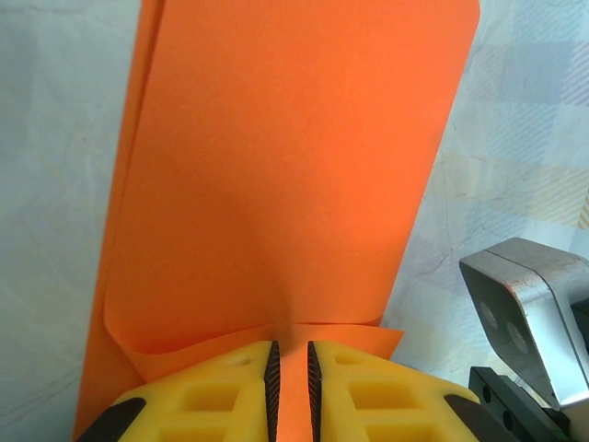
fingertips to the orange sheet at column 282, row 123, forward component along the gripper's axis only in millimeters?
11 mm
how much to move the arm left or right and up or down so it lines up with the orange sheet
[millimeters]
2 mm left; 57 mm up
